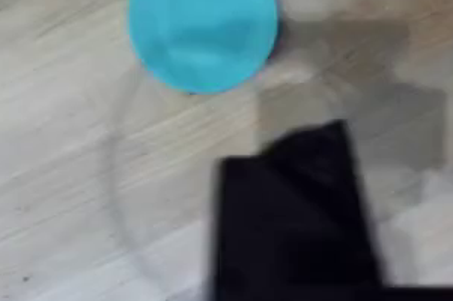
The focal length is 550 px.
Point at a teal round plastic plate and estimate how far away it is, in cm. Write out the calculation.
Position in the image: (202, 8)
Edges: (128, 18), (277, 18)
Apparent span = 277 - 128 = 149 px
Actual span ≈ 11.4 cm
Distance from the camera = focal length × actual span / apparent span = 550 × 11.4 / 149 = 42.1 cm
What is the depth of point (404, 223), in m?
0.437
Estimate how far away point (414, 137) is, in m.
0.436
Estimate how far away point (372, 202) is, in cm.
43.6
